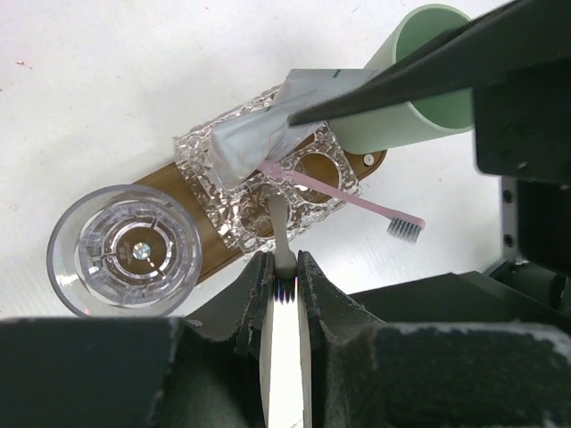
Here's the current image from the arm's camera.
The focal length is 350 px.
Measured from the camera, the spot at <376, 377> is 3.1 centimetres away.
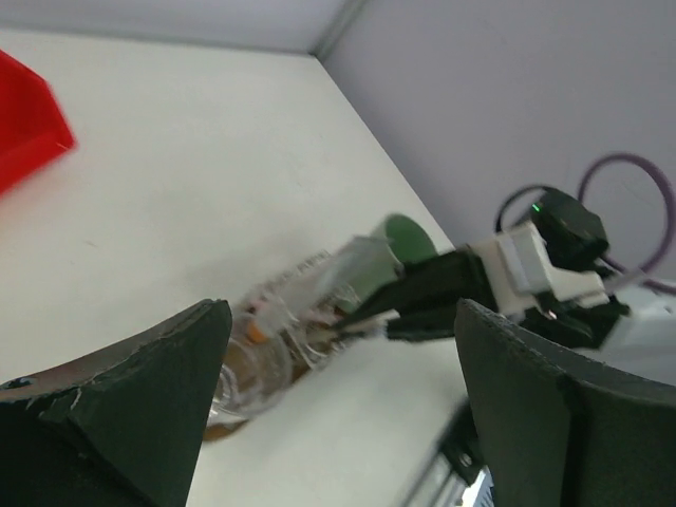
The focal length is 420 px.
Measured from the camera, the spot at <496, 434> is 10.7 centimetres away.
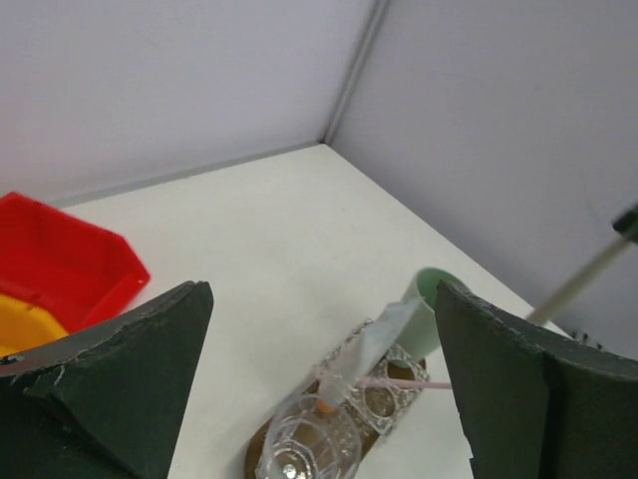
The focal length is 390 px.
Measured from the camera, the spot at <540, 179> is 74.5 centimetres away.
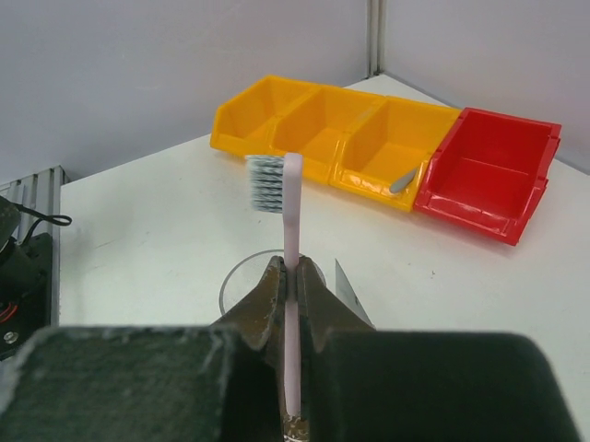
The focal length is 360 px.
Measured from the camera, the spot at <97, 28> is 58.7 centimetres away.
